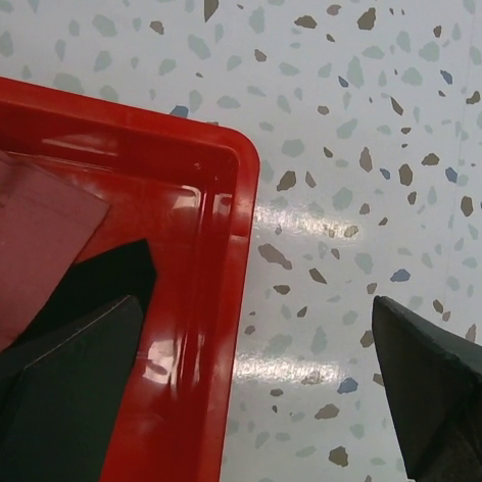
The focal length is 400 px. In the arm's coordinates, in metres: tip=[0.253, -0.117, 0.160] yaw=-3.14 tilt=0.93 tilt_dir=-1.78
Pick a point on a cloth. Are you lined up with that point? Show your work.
Cloth: at (18, 224)
Where the gripper would land if lowered vertically: (221, 292)
Offset right in the image ≈ -0.119 m
Offset up in the image ≈ 0.039 m
Image right, in the arm's axes = (cos(yaw), sin(yaw)) = (cos(-3.14), sin(-3.14)) = (-1.000, -0.002)
Image up, in the arm's axes = (-sin(yaw), cos(yaw)) = (0.002, -1.000)
Move = offset right × image right + offset up × image up = -0.119 × (-1.000, -0.002) + 0.039 × (0.002, -1.000) = (0.119, -0.039) m
Target = tip + move = (0.253, -0.117) + (0.119, -0.039) = (0.372, -0.156) m
Length of the move = √(0.119² + (-0.039)²) = 0.125 m
Lined up (within 0.02 m)? 0.125 ≥ 0.02, so no
